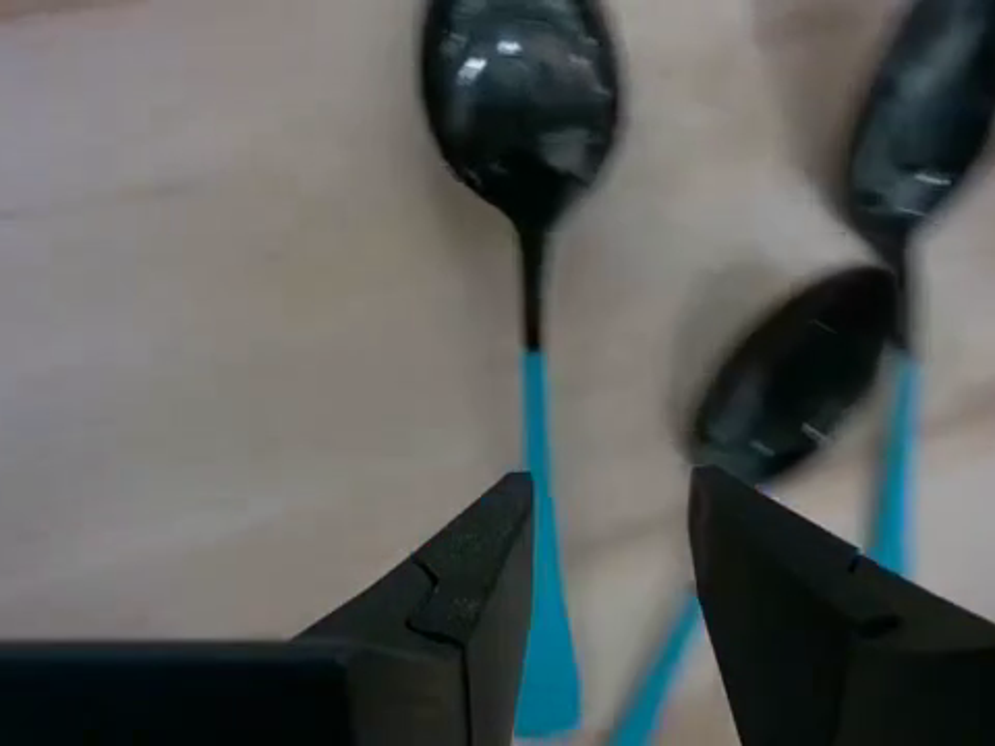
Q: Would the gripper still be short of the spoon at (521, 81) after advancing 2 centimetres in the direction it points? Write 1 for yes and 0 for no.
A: 1
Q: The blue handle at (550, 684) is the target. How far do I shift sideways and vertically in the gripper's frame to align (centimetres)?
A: left 1.1, down 8.4
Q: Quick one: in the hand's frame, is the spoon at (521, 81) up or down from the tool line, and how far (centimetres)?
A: up 6.5
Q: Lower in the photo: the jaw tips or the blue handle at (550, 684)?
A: the blue handle at (550, 684)
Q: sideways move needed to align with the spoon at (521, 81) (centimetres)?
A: left 1.6
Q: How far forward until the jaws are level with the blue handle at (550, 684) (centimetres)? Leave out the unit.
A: 4.5
